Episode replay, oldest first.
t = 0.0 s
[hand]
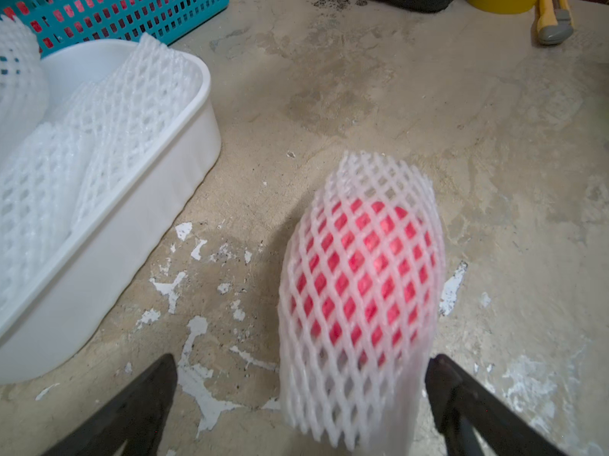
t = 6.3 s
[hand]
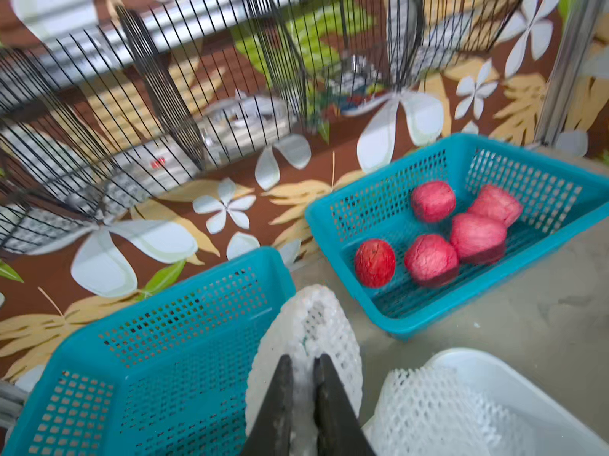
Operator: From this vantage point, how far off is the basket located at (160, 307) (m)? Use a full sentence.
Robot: The basket located at (160, 307) lies at roughly 0.396 m from the camera.
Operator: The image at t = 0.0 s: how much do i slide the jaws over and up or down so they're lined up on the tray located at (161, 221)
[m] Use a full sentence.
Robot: For the TCP to aim directly at the tray located at (161, 221), the required in-plane correction is 0.103 m left and 0.006 m up.
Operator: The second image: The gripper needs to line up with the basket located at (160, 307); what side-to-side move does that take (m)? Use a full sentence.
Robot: The side-to-side move that centers the gripper on the basket located at (160, 307) is 0.220 m left.
